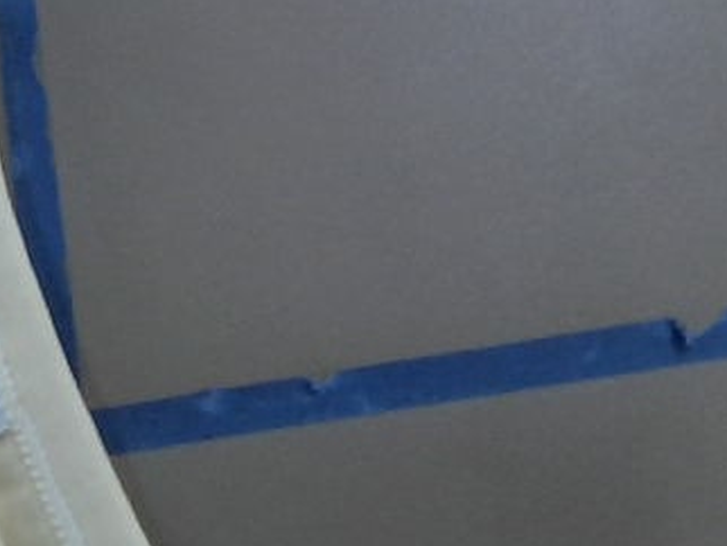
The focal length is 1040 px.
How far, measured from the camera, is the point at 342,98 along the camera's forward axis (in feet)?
0.745

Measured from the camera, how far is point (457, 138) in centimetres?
22.4

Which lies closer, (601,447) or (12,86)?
(601,447)

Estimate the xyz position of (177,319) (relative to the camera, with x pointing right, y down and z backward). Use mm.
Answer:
(-39, 10, -217)

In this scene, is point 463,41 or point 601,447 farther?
point 463,41

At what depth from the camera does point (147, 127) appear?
22.7 centimetres

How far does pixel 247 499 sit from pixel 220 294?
0.140ft

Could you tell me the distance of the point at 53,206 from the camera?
22.4 cm

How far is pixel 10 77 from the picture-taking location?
0.757 feet

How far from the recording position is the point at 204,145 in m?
0.226

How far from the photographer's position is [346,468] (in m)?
0.210

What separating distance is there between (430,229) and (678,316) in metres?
0.053

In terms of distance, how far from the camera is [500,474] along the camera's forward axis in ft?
0.684

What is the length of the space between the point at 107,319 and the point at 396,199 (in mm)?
66

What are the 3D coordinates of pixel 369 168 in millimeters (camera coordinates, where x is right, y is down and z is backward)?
(1, -22, -223)

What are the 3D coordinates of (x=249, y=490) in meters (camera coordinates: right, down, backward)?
(-0.023, 0.044, -0.209)

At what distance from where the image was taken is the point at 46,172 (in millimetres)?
225

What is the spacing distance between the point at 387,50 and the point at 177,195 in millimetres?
56

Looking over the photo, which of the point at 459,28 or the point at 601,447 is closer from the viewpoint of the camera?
the point at 601,447

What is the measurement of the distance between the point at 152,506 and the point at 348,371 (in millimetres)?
48

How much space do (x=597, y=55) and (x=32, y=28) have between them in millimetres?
126
